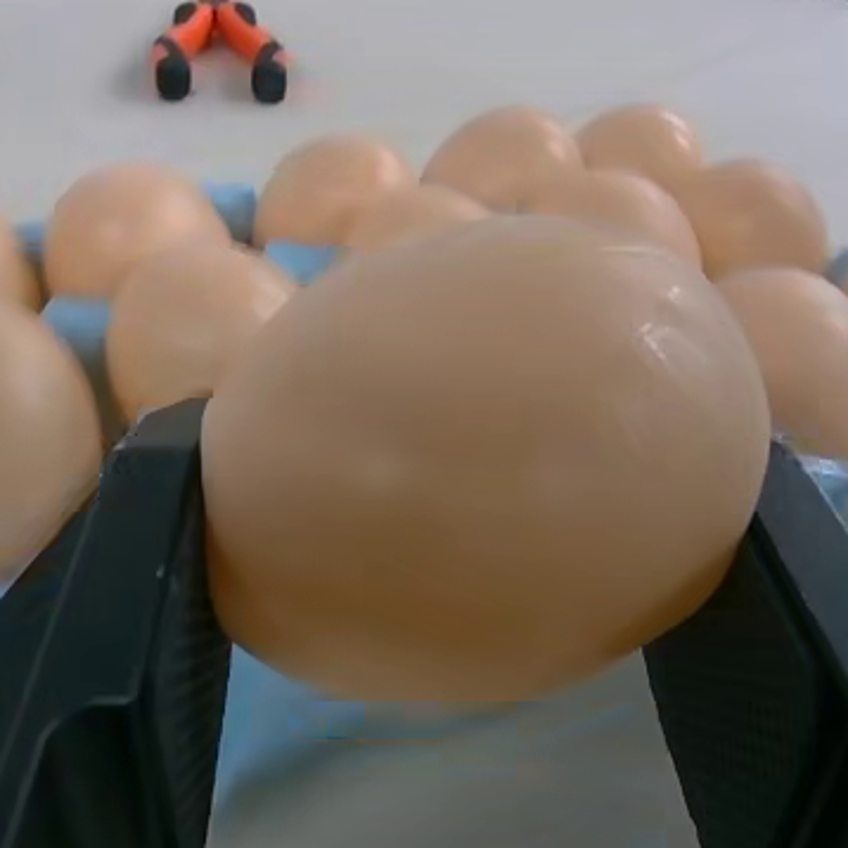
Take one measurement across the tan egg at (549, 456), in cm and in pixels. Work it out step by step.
Real span ≈ 4.4 cm
Opposite edges: (203, 472), (766, 447)
Span in the image = sqrt((766 - 203)^2 + (472 - 447)^2) = 564 px
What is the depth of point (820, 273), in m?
0.216
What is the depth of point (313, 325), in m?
0.074
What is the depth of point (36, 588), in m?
0.066
